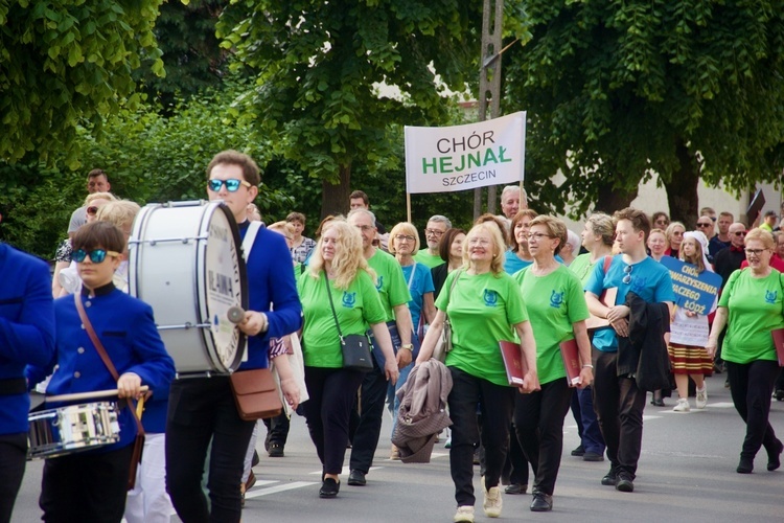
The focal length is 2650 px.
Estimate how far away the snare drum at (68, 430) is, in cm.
971.4
